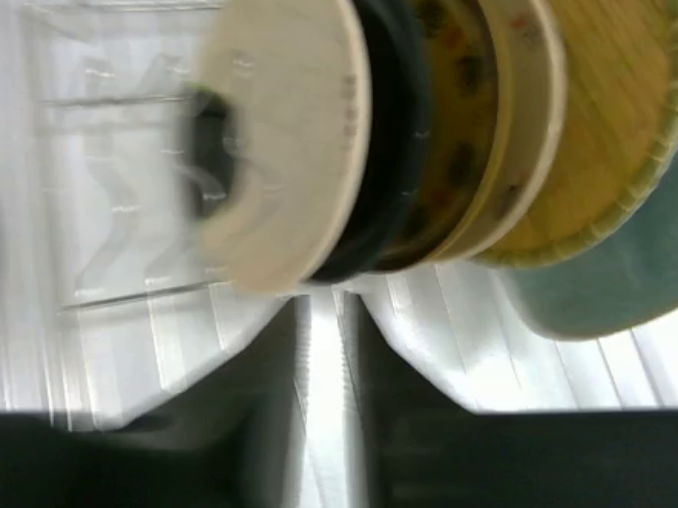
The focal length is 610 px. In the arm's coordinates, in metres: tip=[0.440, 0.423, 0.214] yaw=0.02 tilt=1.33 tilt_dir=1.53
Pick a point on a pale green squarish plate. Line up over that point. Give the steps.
Pale green squarish plate: pixel (651, 258)
Going straight down, the gripper lands at: (258, 417)
Gap right in the picture ≈ 0.157 m
Gap up in the picture ≈ 0.054 m
Picture right, in the arm's axes = (cos(yaw), sin(yaw)) = (cos(0.02), sin(0.02)) = (1.000, 0.020)
Picture up, in the arm's axes = (-sin(yaw), cos(yaw)) = (-0.020, 1.000)
Move = gap right × picture right + gap up × picture up = 0.157 × (1.000, 0.020) + 0.054 × (-0.020, 1.000) = (0.156, 0.057) m
Target = tip + move = (0.440, 0.423) + (0.156, 0.057) = (0.596, 0.480) m
Distance to move = √(0.156² + 0.057²) = 0.166 m
Lined up to begin with (within 0.02 m)? 0.166 ≥ 0.02, so no
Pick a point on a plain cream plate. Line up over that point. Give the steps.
Plain cream plate: pixel (523, 74)
Going straight down, the gripper lands at: (258, 417)
Gap right in the picture ≈ 0.085 m
Gap up in the picture ≈ 0.111 m
Picture right, in the arm's axes = (cos(yaw), sin(yaw)) = (cos(0.02), sin(0.02)) = (1.000, 0.020)
Picture up, in the arm's axes = (-sin(yaw), cos(yaw)) = (-0.020, 1.000)
Move = gap right × picture right + gap up × picture up = 0.085 × (1.000, 0.020) + 0.111 × (-0.020, 1.000) = (0.083, 0.113) m
Target = tip + move = (0.440, 0.423) + (0.083, 0.113) = (0.523, 0.536) m
Distance to move = √(0.083² + 0.113²) = 0.140 m
Lined up to begin with (within 0.02 m)? 0.140 ≥ 0.02, so no
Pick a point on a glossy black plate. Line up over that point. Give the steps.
Glossy black plate: pixel (390, 89)
Going straight down, the gripper lands at: (258, 417)
Gap right in the picture ≈ 0.029 m
Gap up in the picture ≈ 0.093 m
Picture right, in the arm's axes = (cos(yaw), sin(yaw)) = (cos(0.02), sin(0.02)) = (1.000, 0.020)
Picture up, in the arm's axes = (-sin(yaw), cos(yaw)) = (-0.020, 1.000)
Move = gap right × picture right + gap up × picture up = 0.029 × (1.000, 0.020) + 0.093 × (-0.020, 1.000) = (0.027, 0.094) m
Target = tip + move = (0.440, 0.423) + (0.027, 0.094) = (0.467, 0.517) m
Distance to move = √(0.027² + 0.094²) = 0.098 m
Lined up to begin with (within 0.02 m)? 0.098 ≥ 0.02, so no
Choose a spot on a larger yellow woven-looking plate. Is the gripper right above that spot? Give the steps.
Larger yellow woven-looking plate: pixel (605, 59)
Going straight down, the gripper lands at: (258, 417)
Gap right in the picture ≈ 0.126 m
Gap up in the picture ≈ 0.127 m
Picture right, in the arm's axes = (cos(yaw), sin(yaw)) = (cos(0.02), sin(0.02)) = (1.000, 0.020)
Picture up, in the arm's axes = (-sin(yaw), cos(yaw)) = (-0.020, 1.000)
Move = gap right × picture right + gap up × picture up = 0.126 × (1.000, 0.020) + 0.127 × (-0.020, 1.000) = (0.123, 0.130) m
Target = tip + move = (0.440, 0.423) + (0.123, 0.130) = (0.563, 0.553) m
Distance to move = √(0.123² + 0.130²) = 0.179 m
Lined up (within 0.02 m)? 0.179 ≥ 0.02, so no
